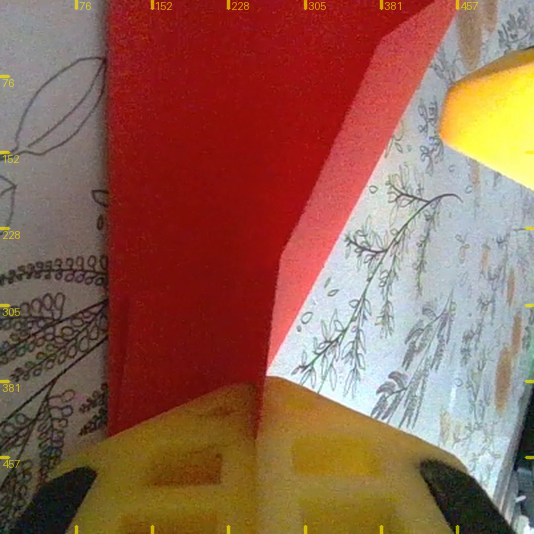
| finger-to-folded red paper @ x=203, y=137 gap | 49 mm |
